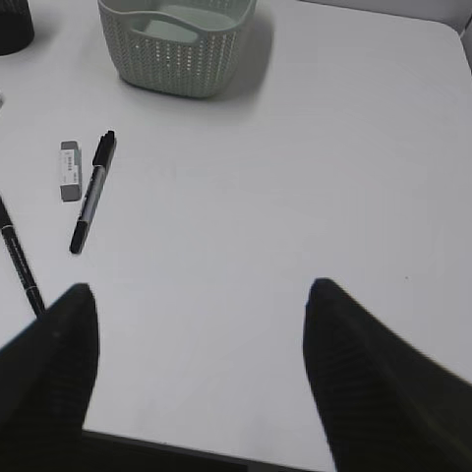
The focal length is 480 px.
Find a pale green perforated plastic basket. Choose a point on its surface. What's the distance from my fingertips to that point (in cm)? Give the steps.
Where the fingertips would meet: pixel (204, 318), depth: about 12.1 cm
Pale green perforated plastic basket: pixel (171, 46), depth: about 45.8 cm
Ahead = object depth - fingertip depth = 45.8 - 12.1 = 33.7 cm
Right of the fingertips: about -3.5 cm
Down from the fingertips: about -18.7 cm
Straight-line distance = sqrt(ahead^2 + right^2 + down^2) = sqrt(33.7^2 + (-3.5)^2 + (-18.7)^2) = 38.7 cm
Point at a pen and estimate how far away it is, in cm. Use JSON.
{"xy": [107, 142], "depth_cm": 45.6}
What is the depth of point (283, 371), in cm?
34.2
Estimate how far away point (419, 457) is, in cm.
6.4
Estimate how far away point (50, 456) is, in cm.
8.6
